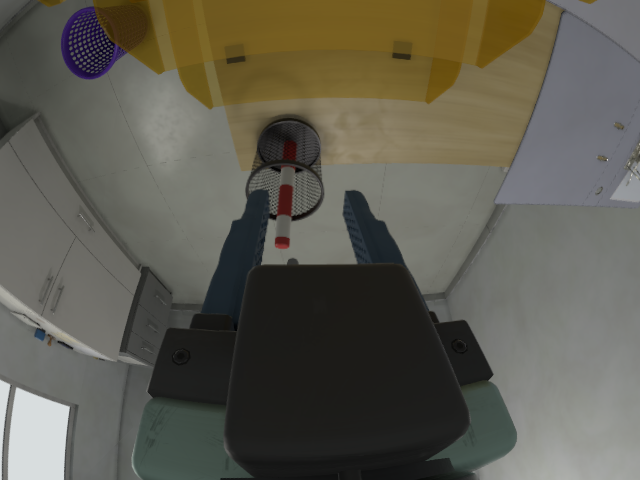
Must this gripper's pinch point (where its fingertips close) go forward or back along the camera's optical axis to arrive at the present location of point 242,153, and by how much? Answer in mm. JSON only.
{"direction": "forward", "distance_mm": 180}

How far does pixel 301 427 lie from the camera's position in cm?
2.6

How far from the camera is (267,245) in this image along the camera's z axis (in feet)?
5.693

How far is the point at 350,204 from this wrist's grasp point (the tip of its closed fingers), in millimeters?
31

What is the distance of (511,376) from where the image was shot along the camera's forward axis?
1.271 m

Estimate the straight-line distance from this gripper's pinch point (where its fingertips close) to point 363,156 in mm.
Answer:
222

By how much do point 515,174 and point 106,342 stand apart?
2.092 meters

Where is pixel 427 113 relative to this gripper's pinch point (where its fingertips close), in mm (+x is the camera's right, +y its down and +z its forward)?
(143, -136, 138)

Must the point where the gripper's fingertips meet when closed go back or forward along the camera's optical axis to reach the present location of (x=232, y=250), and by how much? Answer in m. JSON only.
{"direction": "back", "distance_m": 0.061}

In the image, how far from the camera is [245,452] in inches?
0.92

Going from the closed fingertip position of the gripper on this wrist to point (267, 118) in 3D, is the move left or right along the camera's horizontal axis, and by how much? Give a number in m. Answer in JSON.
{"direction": "left", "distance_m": 0.055}

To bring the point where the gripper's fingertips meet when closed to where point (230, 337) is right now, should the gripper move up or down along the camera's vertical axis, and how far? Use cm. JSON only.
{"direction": "down", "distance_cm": 4.6}

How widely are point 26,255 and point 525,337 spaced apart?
104.26 inches

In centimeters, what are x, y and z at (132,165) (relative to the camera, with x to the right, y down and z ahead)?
(-97.7, -38.8, 117.5)

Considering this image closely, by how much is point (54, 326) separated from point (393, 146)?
1.717m

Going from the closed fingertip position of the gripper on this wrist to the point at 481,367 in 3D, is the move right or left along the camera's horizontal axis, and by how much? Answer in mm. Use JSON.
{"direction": "right", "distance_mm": 47}

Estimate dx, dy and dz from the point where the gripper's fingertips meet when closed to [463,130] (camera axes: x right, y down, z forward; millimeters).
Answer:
(203, -126, 154)

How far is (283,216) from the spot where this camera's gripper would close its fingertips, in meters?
0.128

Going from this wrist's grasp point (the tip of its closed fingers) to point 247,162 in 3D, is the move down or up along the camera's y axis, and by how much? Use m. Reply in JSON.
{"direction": "up", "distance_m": 0.083}

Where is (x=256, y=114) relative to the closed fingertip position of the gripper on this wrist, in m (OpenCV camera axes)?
(-0.068, -0.128, 0.137)
